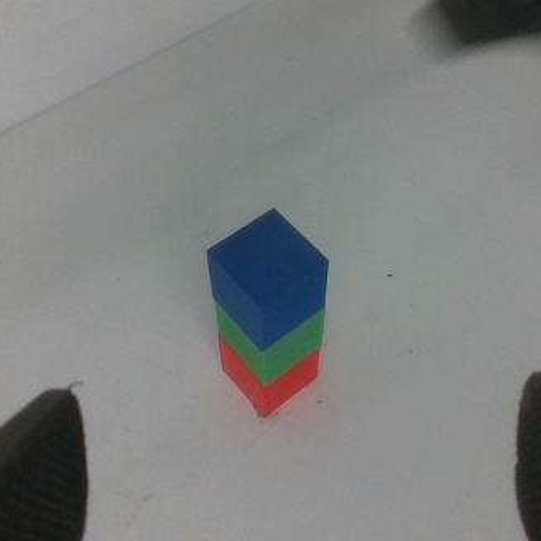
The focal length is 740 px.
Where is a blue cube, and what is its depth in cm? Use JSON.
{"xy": [268, 268], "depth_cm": 41.8}
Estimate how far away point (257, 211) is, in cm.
64.6
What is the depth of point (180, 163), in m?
0.68
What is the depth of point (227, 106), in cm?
72.8
